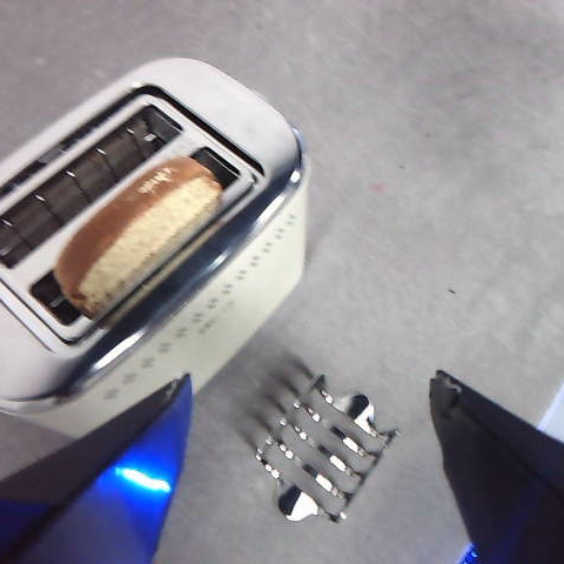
Would you say the rack at (326, 447) is less than 70cm from the gripper's fingertips? True or false?
True
